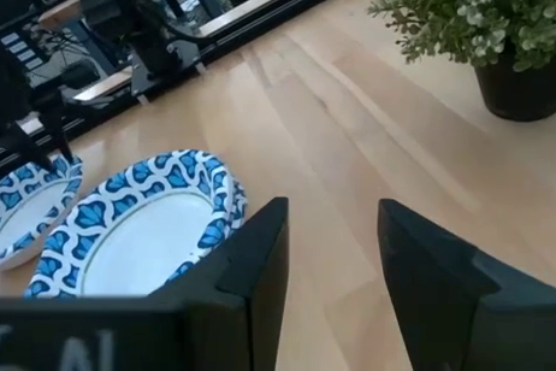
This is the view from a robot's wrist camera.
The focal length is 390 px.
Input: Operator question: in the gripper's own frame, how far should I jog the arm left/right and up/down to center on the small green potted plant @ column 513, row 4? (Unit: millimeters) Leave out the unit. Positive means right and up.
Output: (112, 57)
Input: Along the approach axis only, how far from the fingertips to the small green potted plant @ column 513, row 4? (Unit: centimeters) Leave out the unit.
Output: 14.6
